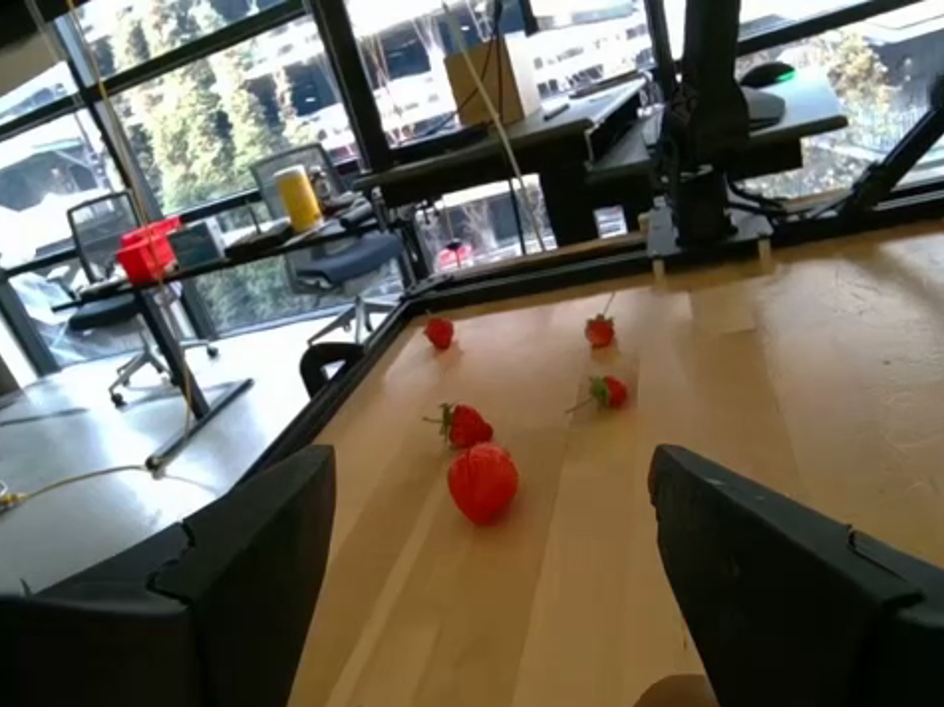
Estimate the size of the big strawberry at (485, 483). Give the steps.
Actual span ≈ 4.5 cm
Edges: (458, 455), (508, 506)
Span in pixels = √((508 - 458)² + (506 - 455)²) = 71 px
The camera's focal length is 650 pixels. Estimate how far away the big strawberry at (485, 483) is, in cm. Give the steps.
Distance from the camera = focal length · actual span / span in pixels = 650 · 4.5 / 71 = 41.2 cm
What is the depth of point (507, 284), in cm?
80.3
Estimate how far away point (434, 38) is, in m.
2.929
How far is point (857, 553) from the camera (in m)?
0.068
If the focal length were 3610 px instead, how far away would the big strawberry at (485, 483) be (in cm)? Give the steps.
Distance from the camera = focal length · actual span / span in pixels = 3610 · 4.5 / 71 = 228.8 cm
